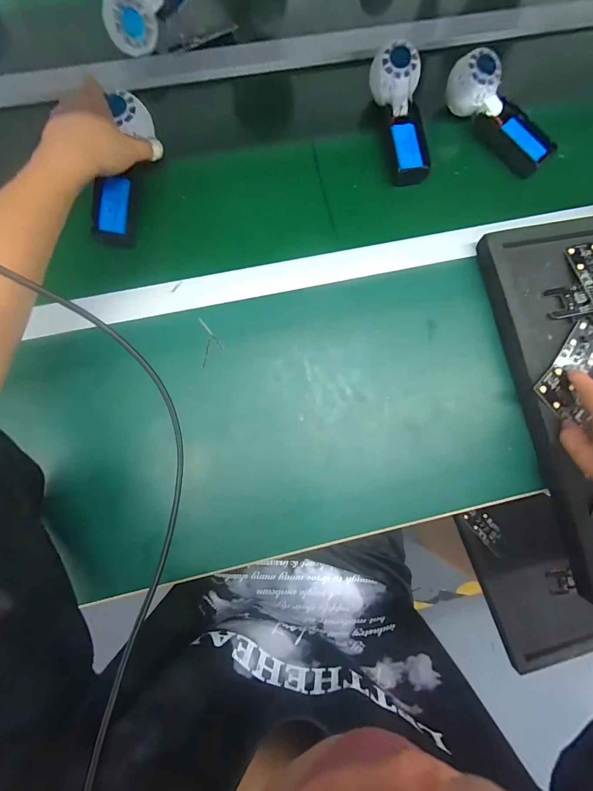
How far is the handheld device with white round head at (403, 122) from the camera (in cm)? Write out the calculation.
Edge pixels: (393, 41), (406, 185)
True span ≈ 19.0 cm
Span in the image = √((406 - 393)² + (185 - 41)²) = 145 px
Focal length ≈ 320 px
Distance = focal length × true span / span in the image = 320 × 19.0 / 145 = 41.9 cm
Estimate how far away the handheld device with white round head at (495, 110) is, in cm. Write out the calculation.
Edge pixels: (458, 59), (532, 174)
True span ≈ 18.6 cm
Span in the image = √((532 - 458)² + (174 - 59)²) = 137 px
Distance = focal length × true span / span in the image = 320 × 18.6 / 137 = 43.4 cm
